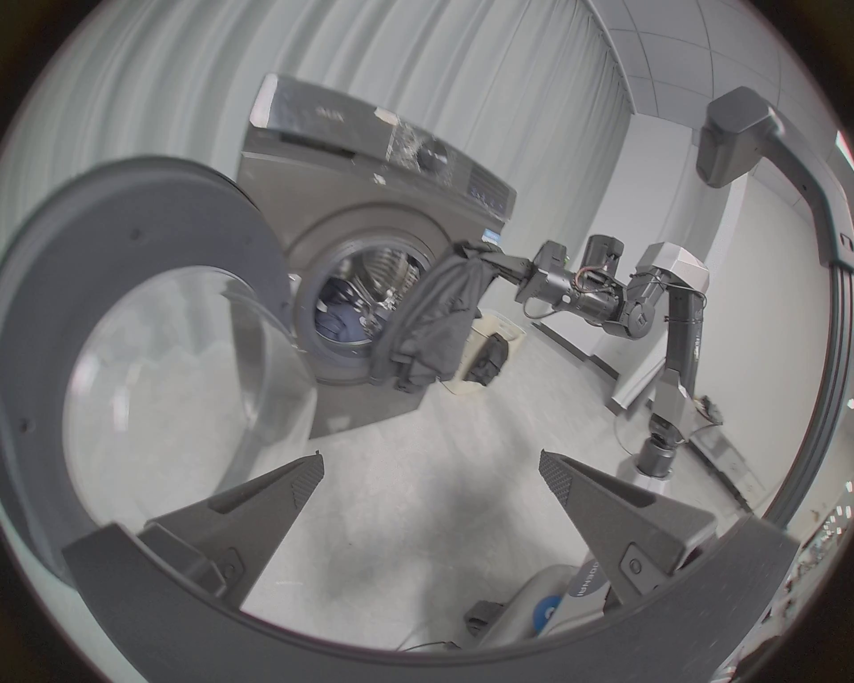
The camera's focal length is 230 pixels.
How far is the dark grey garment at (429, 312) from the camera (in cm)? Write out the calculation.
True size ≈ 10.6 cm
Endpoints: (403, 301), (470, 330)
Apparent size = sqrt((470 - 403)^2 + (330 - 301)^2) = 73 px
Depth = focal length * true size / apparent size = 230 * 10.6 / 73 = 33.4 cm
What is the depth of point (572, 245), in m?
1.980
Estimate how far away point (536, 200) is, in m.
1.331
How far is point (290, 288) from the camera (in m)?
0.322
